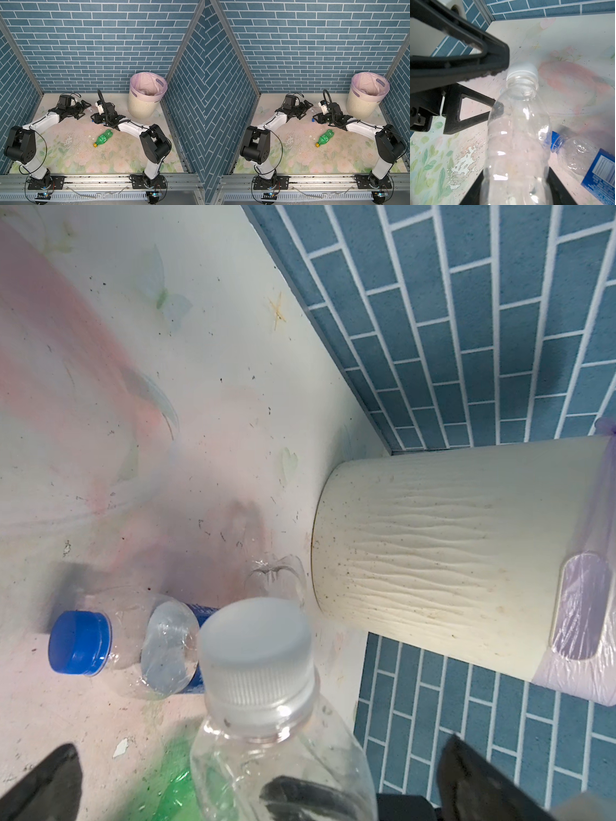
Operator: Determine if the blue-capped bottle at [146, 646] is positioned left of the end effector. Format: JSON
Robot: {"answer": true}
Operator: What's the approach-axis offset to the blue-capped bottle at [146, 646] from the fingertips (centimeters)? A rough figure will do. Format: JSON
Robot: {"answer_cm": 11}
